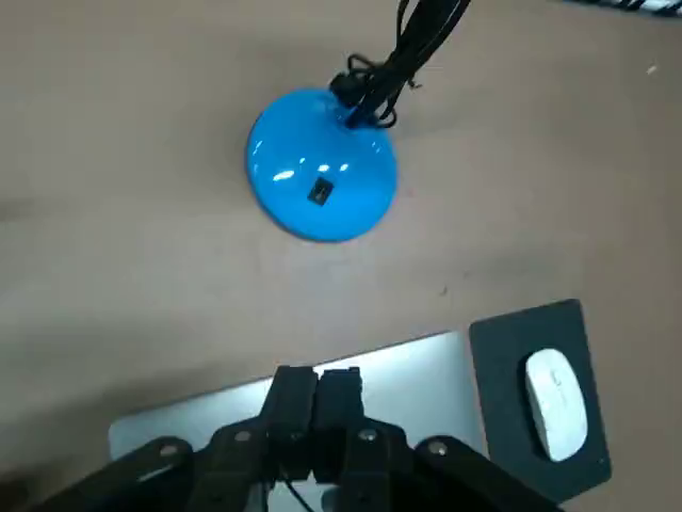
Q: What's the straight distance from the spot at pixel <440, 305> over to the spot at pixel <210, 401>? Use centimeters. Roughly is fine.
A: I'd say 23 cm.
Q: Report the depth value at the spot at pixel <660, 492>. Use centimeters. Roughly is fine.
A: Its depth is about 49 cm.
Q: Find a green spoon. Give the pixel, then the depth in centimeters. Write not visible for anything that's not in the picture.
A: not visible
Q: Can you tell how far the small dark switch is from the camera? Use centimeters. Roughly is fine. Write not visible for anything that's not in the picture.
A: Estimated at 34 cm.
